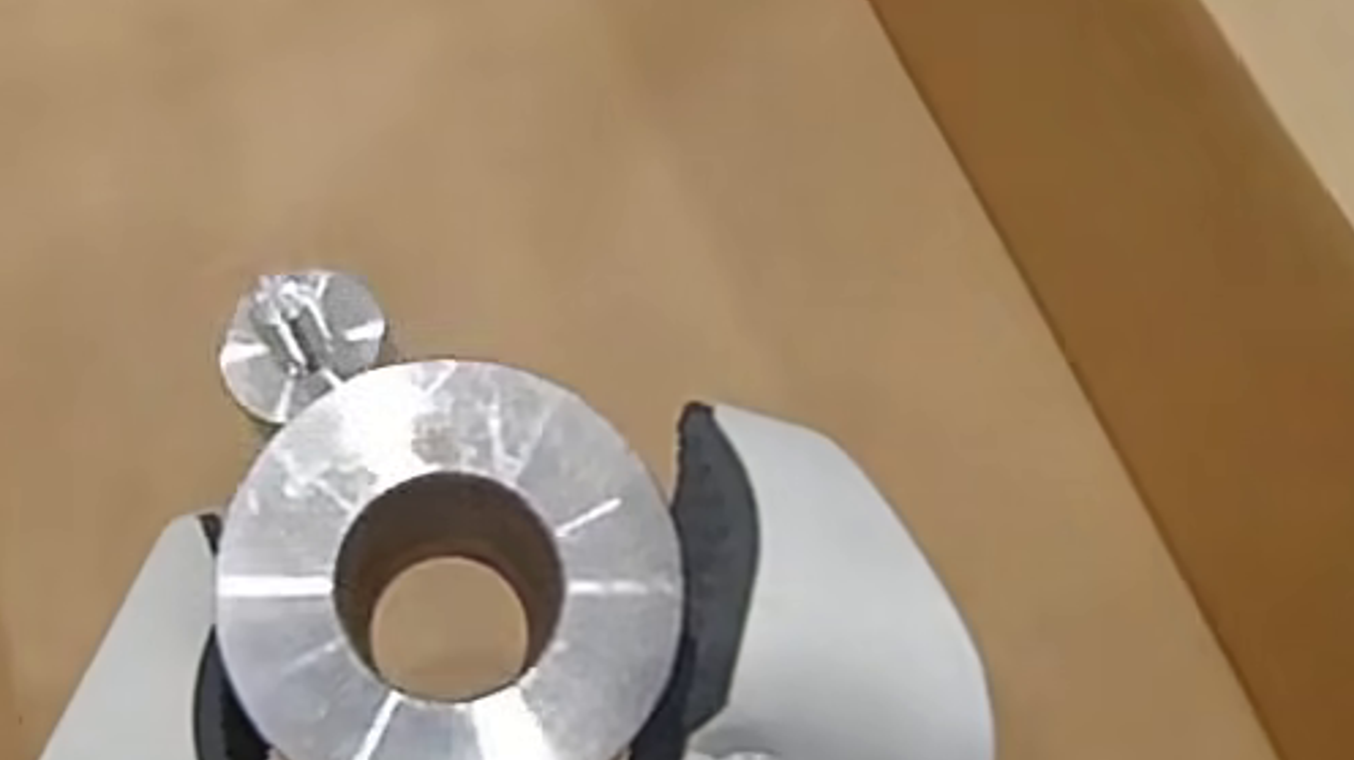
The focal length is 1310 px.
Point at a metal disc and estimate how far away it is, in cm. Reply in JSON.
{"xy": [415, 464], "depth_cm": 11.0}
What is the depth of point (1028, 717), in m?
0.20
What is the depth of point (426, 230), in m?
0.24
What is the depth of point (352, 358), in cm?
18.3
